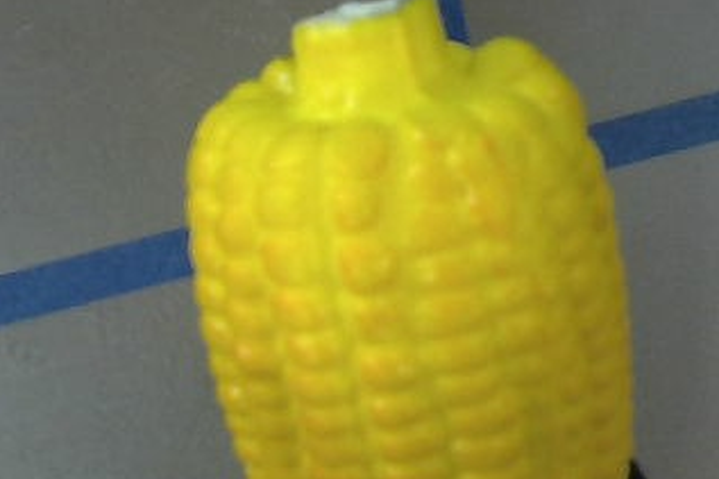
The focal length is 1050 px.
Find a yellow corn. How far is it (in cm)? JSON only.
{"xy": [407, 346], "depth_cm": 10.3}
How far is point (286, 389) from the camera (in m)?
0.109
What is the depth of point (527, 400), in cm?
10.7
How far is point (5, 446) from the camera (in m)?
0.211
